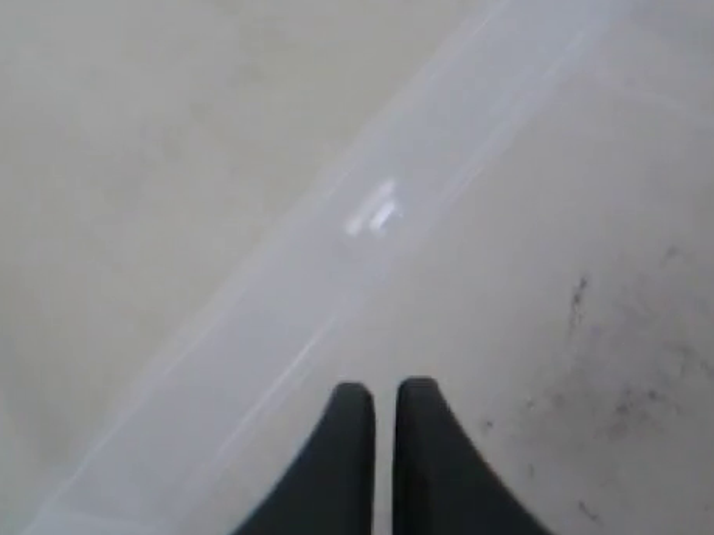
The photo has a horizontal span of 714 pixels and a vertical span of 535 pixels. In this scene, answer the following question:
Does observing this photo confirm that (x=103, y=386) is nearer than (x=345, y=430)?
No

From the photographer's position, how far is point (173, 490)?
0.309 metres

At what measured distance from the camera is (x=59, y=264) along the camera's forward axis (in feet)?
1.287

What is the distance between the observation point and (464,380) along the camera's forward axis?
282 mm

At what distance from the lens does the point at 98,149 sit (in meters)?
0.425

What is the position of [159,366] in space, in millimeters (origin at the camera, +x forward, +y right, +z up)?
(338, -85, -43)

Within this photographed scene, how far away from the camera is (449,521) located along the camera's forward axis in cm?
8.0

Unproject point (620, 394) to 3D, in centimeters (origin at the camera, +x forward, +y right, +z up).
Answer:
(25.9, 8.9, -4.3)

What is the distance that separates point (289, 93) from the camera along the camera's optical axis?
1.282 ft

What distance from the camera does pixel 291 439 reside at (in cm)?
29.9

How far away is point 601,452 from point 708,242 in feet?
0.281

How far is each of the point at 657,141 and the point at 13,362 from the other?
1.004 ft

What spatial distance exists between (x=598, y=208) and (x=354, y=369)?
0.114 m

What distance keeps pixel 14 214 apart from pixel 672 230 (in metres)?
0.336

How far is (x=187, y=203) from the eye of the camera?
0.379 metres

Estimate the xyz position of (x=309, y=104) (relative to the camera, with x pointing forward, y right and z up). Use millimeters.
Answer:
(381, -24, 82)

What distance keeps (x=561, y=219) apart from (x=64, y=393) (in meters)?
0.230

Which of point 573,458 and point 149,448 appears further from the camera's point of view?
point 149,448

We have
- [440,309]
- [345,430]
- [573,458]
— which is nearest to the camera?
[345,430]

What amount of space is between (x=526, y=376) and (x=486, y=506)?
0.644 ft

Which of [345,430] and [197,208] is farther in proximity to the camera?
[197,208]

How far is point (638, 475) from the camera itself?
0.245 meters

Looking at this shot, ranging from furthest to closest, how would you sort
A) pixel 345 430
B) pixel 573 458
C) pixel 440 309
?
pixel 440 309, pixel 573 458, pixel 345 430
